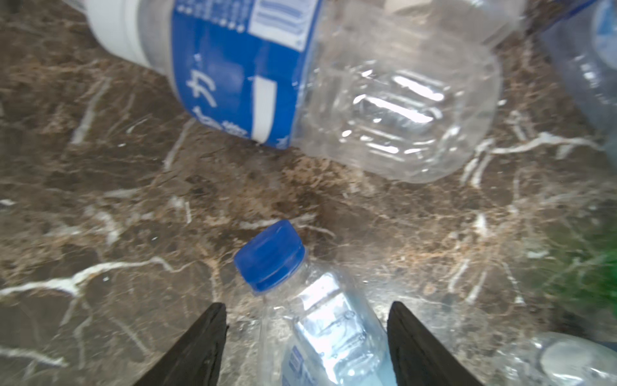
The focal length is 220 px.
Seen from behind a backlit sign showing this photo, does the white cap at x=112, y=15 appear to the right or left of the blue cap at x=271, y=256?
right
If each half of the frame held a separate inventory, which half's inventory, left or right, would contain the white cap at x=112, y=15?
left
